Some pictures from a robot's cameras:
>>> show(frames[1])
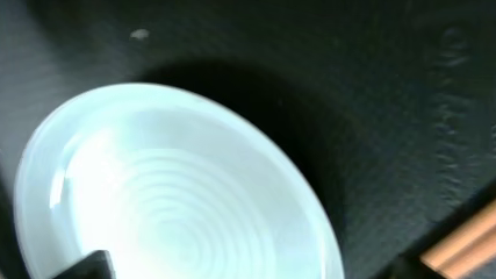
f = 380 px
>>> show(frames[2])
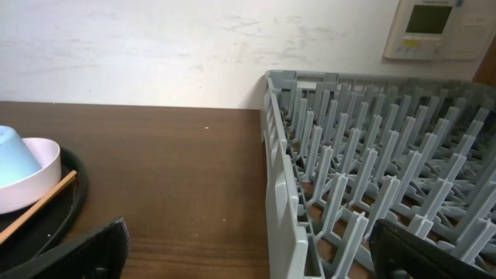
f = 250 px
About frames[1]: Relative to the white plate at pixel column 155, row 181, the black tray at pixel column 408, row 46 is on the right in the image.
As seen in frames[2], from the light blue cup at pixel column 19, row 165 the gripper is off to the right.
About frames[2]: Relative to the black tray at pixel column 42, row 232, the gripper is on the right.
